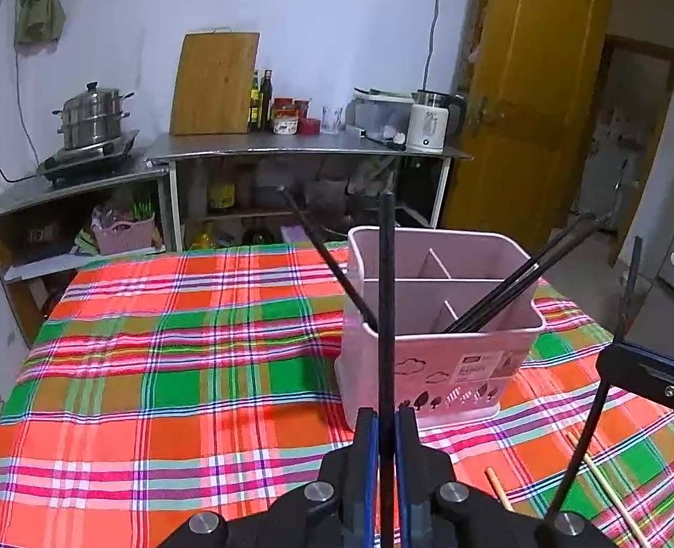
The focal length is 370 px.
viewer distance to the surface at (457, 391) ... 28 cm
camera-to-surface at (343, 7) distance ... 133 cm
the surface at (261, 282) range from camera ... 49 cm
